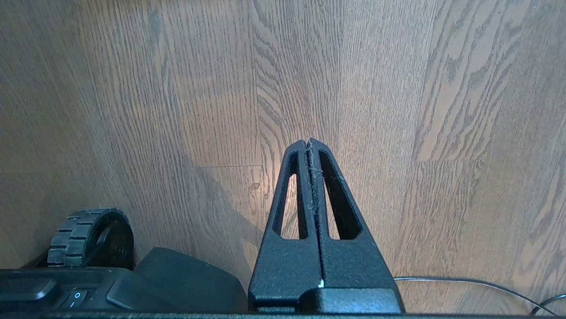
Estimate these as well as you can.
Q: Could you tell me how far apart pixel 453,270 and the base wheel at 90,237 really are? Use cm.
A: Approximately 65.6 cm.
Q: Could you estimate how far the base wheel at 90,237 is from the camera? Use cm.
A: Approximately 42.6 cm.
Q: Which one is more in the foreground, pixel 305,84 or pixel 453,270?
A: Pixel 305,84.
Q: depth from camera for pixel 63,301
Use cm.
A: Approximately 32.1 cm.
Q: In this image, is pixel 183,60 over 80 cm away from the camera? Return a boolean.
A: False
